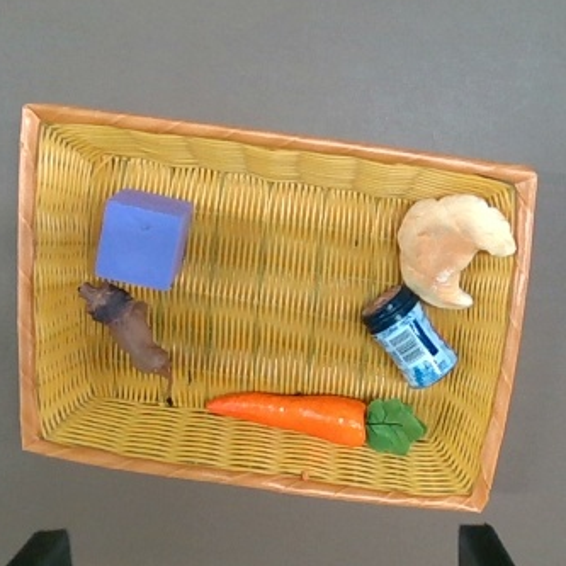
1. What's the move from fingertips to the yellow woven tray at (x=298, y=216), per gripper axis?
Right 0.3 centimeters, up 8.1 centimeters and forward 40.9 centimeters.
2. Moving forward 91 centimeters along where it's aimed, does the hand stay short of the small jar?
No.
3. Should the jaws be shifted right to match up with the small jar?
Yes.
